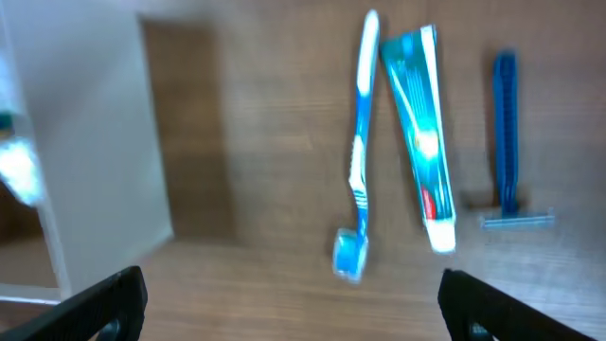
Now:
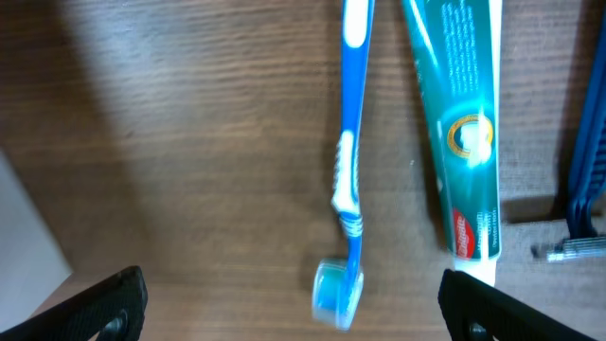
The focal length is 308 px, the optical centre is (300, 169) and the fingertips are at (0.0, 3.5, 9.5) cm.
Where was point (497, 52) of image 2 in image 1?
[436, 94]
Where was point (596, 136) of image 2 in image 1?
[501, 137]
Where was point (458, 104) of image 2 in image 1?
[418, 119]
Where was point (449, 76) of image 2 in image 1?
[411, 104]
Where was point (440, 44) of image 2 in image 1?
[406, 88]
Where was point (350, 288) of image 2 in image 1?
[359, 248]
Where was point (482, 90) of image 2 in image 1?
[429, 113]
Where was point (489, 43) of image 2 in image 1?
[430, 88]
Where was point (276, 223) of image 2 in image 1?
[313, 200]
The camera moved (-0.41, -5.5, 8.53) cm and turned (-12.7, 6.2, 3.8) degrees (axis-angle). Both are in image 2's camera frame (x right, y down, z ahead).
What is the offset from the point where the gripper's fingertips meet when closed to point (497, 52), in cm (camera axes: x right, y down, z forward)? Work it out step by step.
Same point in image 1: (436, 94)
Lens distortion: small
Corrected for the turn = (436, 94) rotated by (12.7, -6.2, -3.8) degrees = (400, 13)
Shift in x = 400 - 497 = -97 px
Pixels from centre = 400 - 300 = 100 px
Depth = (focal length * move right - pixels from centre * move ahead) / shift = (308 * (-0.41) - 100 * 8.53) / (-97) = (-126.28 - 853) / (-97) = -979.28 / (-97) = 10.1 cm
Right of the camera ~ 6.6 cm
Down from the camera ~ -3.9 cm
Offset = (right, down, depth) - fingertips = (6.6, -3.9, 10.1) - (0.0, 3.5, 9.5) = (6.6, -7.4, 0.6) cm
Between the fingers? no
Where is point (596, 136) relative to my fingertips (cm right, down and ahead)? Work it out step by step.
Same point in image 1: (501, 137)
Lens distortion: small
Corrected for the turn = (501, 137) rotated by (12.7, -6.2, -3.8) degrees = (461, 57)
Shift in x = 461 - 596 = -135 px
Pixels from centre = 461 - 300 = 161 px
Depth = (focal length * move right - pixels from centre * move ahead) / shift = (308 * (-0.41) - 161 * 8.53) / (-135) = (-126.28 - 1373.33) / (-135) = -1499.61 / (-135) = 11.1 cm
Right of the camera = (x - centre x) * depth / focal length = (596 - 300) * 11.1 / 308 = 10.7 cm
Down from the camera = (y - centre y) * depth / focal length = (136 - 169) * 11.1 / 308 = -1.2 cm
Offset = (right, down, depth) - fingertips = (10.7, -1.2, 11.1) - (0.0, 3.5, 9.5) = (10.7, -4.7, 1.6) cm
Between the fingers? no
